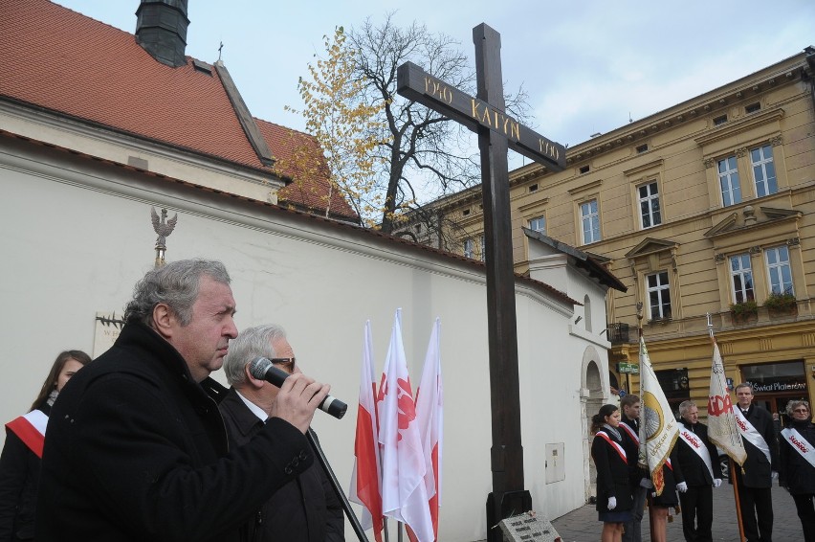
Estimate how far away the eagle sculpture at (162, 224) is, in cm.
668.8
